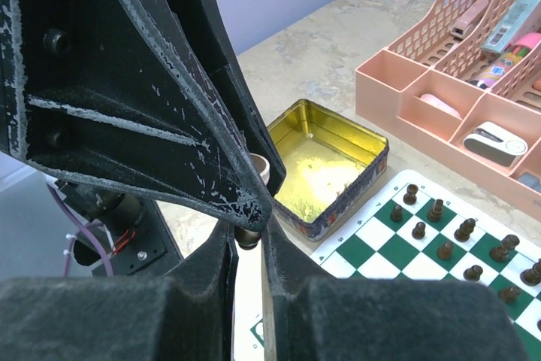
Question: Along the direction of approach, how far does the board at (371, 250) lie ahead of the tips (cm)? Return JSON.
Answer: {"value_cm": 11.6}

